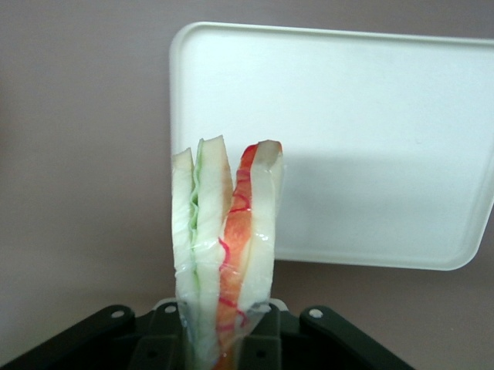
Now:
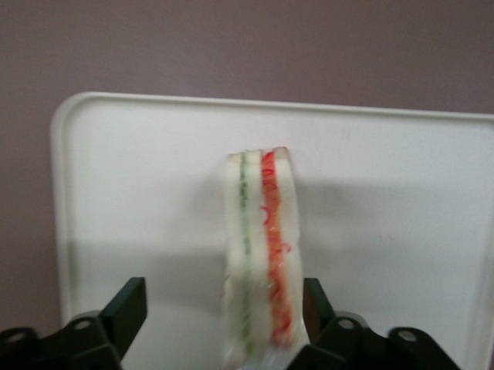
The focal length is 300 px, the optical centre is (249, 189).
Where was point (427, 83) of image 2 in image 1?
[462, 17]
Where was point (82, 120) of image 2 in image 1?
[194, 45]
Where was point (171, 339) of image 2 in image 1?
hidden
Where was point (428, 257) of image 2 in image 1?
[445, 159]
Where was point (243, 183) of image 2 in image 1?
moved
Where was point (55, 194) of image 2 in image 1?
[171, 102]
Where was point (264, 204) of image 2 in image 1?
moved
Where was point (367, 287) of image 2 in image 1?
[397, 180]
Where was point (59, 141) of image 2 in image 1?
[176, 61]
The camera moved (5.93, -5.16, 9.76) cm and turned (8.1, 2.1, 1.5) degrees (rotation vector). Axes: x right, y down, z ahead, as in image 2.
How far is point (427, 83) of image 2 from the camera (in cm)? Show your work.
Match in image 1: (462, 17)
Lens distortion: small
With the camera's turn undone = (462, 17) rotated by (-8.1, -2.1, -1.5) degrees = (429, 68)
Shift in y = 68 − 83 = -15 px
Pixels from centre = 68 − 189 = -121 px
Depth = (focal length × move down − pixels from centre × move ahead) / shift = (300 × (-5.16) − (-121) × 9.76) / (-15) = (-1548 − (-1180.96)) / (-15) = -367.04 / (-15) = 24.5 cm
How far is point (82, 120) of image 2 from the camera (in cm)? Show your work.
Match in image 1: (194, 45)
Lens distortion: small
With the camera's turn undone = (194, 45) rotated by (-8.1, -2.1, -1.5) degrees = (183, 95)
Shift in x = 183 − 82 = 101 px
Pixels from centre = 183 − 249 = -66 px
Depth = (focal length × move right − pixels from centre × move ahead) / shift = (300 × 5.93 − (-66) × 9.76) / 101 = (1779 − (-644.16)) / 101 = 2423.16 / 101 = 24.0 cm
